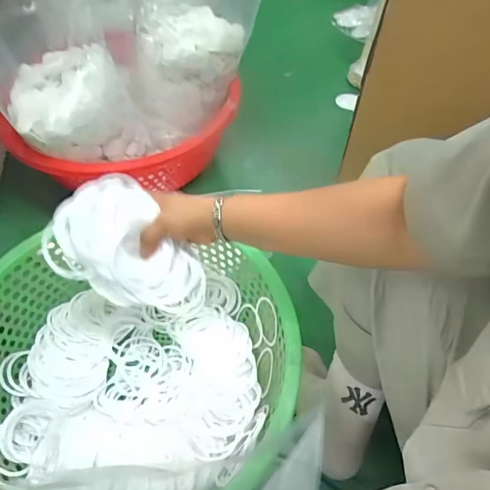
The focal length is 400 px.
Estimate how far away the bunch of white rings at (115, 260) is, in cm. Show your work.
Endpoints: (81, 186), (182, 311)
Physical size ≈ 17.9 cm
Size in the image = sqrt((182 - 81)^2 + (311 - 186)^2) = 161 px
Depth = focal length * physical size / size in the image = 400 * 17.9 / 161 = 44.5 cm
